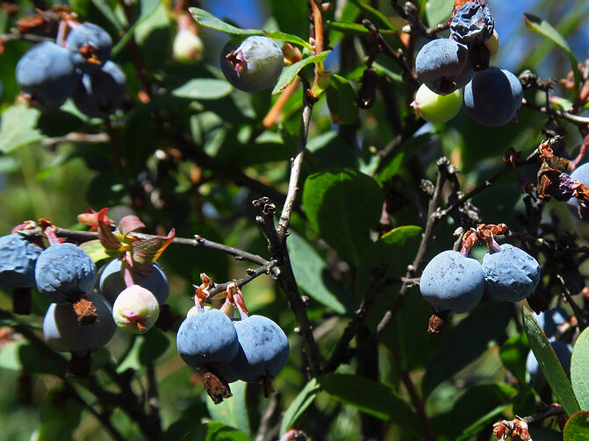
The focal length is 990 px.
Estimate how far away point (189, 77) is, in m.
0.178
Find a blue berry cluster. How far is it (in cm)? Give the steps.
Position in the image: (471, 67)
Edges: (450, 22), (503, 124)
Size in the image = sqrt((503 - 450)^2 + (124 - 22)^2) = 115 px
Physical size ≈ 1.5 cm
Depth = focal length * physical size / size in the image = 990 * 1.5 / 115 = 12.9 cm
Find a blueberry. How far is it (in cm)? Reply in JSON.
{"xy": [76, 331], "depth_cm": 13.4}
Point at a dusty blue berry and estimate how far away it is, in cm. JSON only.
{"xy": [511, 273], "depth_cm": 12.4}
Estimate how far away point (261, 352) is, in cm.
12.4
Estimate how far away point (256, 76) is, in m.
0.137
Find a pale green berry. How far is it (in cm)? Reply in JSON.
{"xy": [436, 104], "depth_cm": 14.1}
